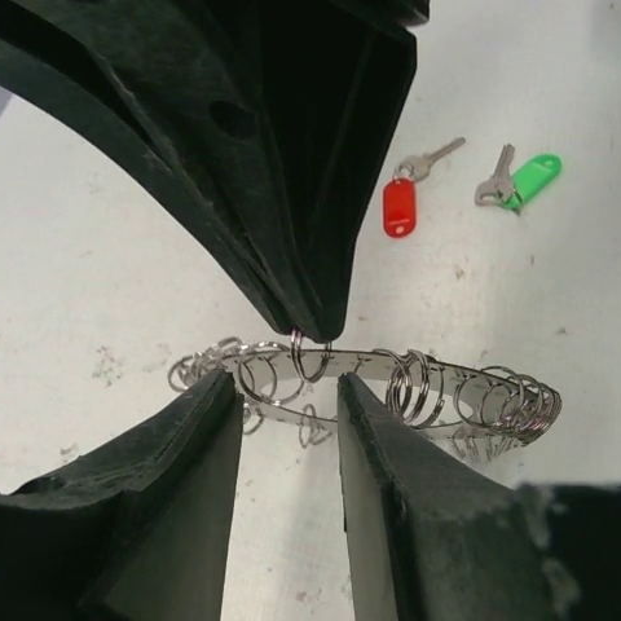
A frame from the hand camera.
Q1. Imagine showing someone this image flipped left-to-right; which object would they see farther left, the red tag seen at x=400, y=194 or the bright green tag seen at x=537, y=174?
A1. the bright green tag

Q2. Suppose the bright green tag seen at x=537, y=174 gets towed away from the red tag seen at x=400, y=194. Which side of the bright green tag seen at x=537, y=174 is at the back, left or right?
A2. left

